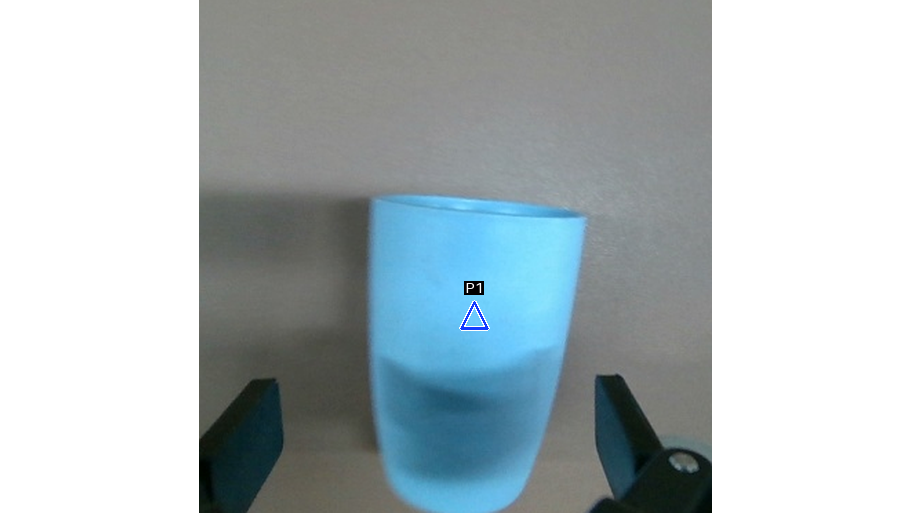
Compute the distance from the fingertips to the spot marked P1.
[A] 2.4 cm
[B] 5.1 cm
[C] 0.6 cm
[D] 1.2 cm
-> [A] 2.4 cm
